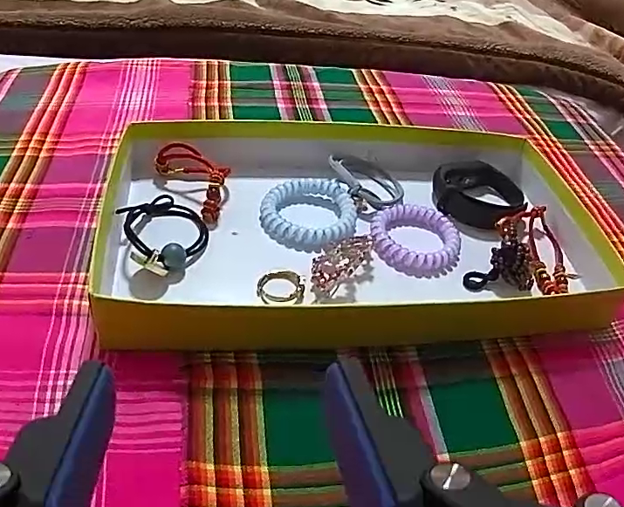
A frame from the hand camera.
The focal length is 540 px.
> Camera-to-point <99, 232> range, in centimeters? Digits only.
23.2
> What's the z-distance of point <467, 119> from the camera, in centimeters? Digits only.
44.4
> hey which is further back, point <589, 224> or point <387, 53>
point <387, 53>
